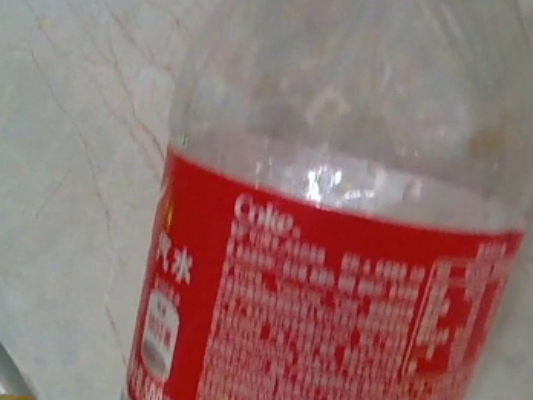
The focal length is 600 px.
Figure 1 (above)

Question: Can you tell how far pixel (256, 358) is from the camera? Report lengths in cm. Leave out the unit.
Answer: 9

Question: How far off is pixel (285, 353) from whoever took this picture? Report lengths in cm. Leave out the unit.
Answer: 8

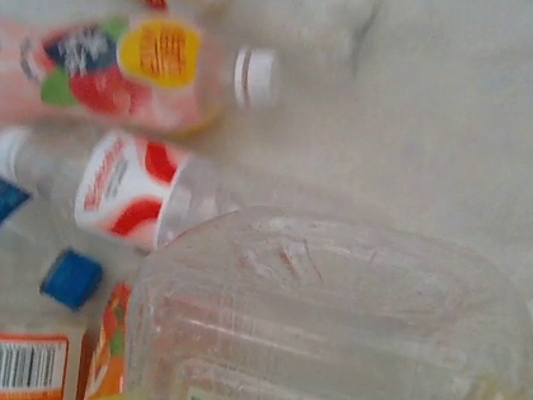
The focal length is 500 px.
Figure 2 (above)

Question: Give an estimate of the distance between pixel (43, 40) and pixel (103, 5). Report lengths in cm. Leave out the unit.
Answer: 9

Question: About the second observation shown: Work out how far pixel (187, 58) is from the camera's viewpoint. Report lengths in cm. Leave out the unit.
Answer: 26

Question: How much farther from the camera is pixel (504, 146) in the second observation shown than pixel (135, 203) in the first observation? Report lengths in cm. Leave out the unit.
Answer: 13

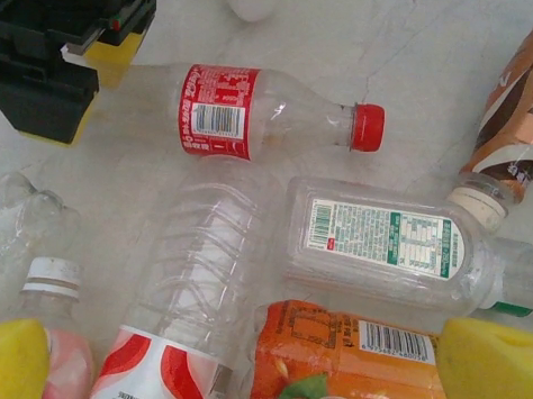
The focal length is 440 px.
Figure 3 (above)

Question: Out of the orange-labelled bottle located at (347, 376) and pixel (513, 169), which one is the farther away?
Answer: pixel (513, 169)

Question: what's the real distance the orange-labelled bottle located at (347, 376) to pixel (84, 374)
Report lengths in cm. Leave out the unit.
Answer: 13

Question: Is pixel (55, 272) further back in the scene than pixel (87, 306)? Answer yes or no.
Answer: No

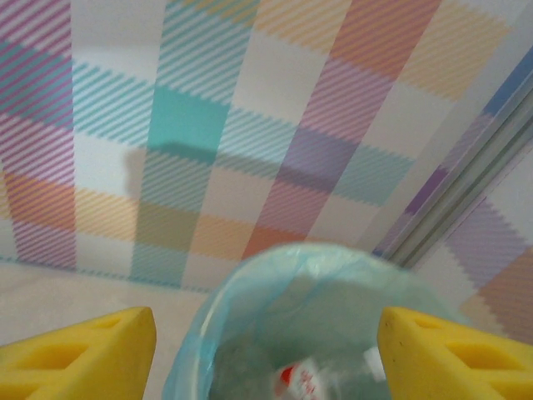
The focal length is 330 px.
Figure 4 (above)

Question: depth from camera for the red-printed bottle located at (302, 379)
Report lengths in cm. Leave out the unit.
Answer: 33

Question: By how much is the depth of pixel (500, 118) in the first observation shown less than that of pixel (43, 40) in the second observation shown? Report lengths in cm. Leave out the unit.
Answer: 16

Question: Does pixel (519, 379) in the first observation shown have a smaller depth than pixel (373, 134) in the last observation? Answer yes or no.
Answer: Yes

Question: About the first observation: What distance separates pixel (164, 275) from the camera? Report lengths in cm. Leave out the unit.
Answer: 9

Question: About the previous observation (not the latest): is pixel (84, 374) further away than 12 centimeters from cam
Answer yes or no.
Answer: Yes

